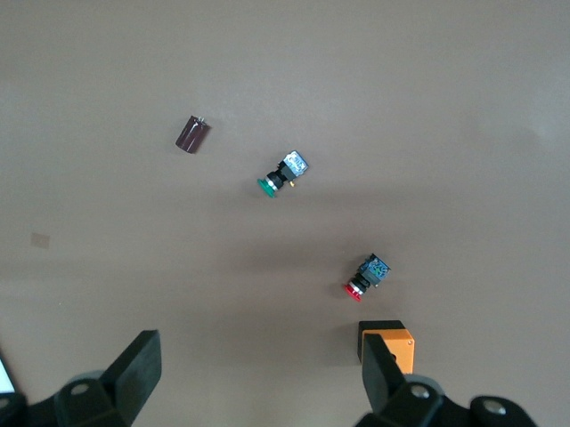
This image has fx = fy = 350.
- Point to the red-capped button.
- 365,277
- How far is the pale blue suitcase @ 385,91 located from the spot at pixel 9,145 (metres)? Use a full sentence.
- I can't spot any pale blue suitcase.
- Where in the image do you see a green-capped button, and how far from the camera (in metres)?
- 283,173, 0.53 m
